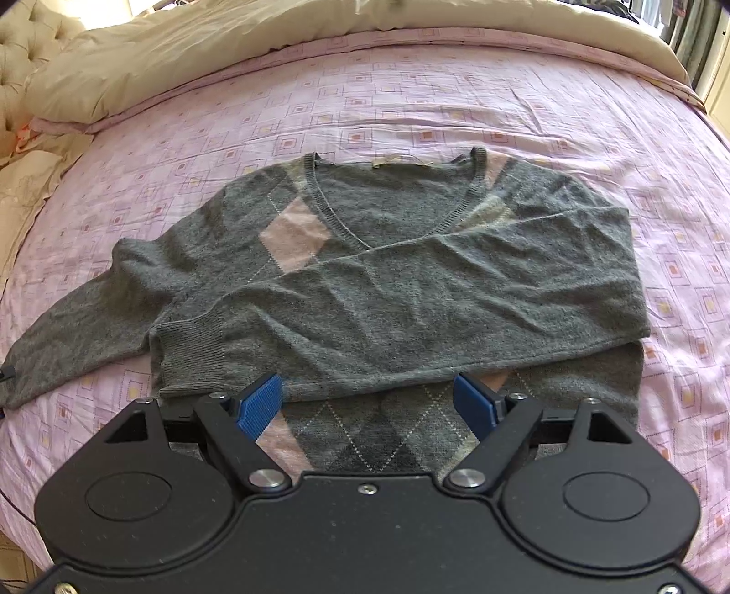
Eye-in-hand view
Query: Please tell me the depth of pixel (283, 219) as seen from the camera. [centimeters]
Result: About 30.6 cm from the camera.
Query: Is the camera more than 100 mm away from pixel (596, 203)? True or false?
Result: true
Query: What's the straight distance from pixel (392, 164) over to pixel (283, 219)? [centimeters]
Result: It's about 12.0 cm.
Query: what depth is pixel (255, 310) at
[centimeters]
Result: Pixel (255, 310) sits about 26.1 cm away.
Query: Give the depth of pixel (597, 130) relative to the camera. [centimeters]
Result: It's roughly 33.3 cm from the lens.
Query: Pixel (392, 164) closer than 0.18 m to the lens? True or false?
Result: false
